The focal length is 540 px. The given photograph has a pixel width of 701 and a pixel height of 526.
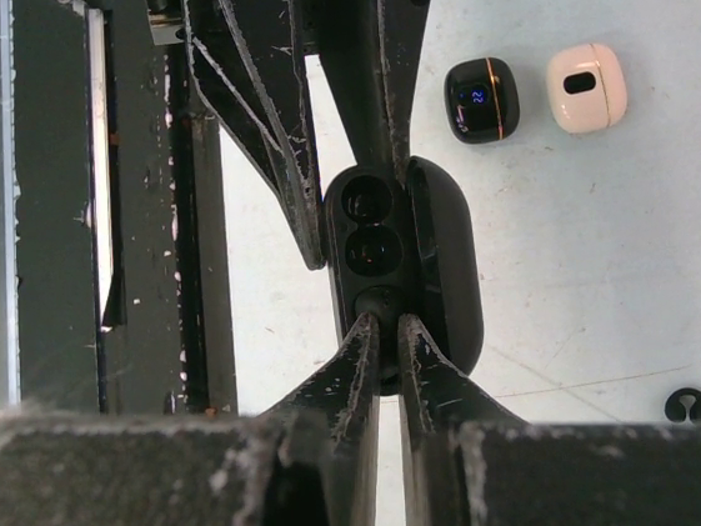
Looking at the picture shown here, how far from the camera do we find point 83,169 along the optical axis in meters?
0.393

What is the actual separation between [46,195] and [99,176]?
0.041 metres

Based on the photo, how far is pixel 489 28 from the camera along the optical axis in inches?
13.86

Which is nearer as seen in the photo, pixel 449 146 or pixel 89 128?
pixel 449 146

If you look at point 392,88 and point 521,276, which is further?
point 521,276

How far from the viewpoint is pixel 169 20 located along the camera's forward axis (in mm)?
178

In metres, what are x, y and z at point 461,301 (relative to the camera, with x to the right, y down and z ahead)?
(0.029, 0.010, 0.138)

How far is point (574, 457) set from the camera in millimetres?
32

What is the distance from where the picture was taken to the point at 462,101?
32.8cm

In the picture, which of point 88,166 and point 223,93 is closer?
point 223,93

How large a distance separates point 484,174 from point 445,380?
271 mm

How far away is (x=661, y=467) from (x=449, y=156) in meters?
0.331

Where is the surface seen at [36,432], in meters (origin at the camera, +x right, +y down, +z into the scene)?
(-0.021, 0.011, 0.037)

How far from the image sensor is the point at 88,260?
1.264ft

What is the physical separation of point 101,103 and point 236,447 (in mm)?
419

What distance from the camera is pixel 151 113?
39.0cm

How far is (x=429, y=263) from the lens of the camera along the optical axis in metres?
0.143
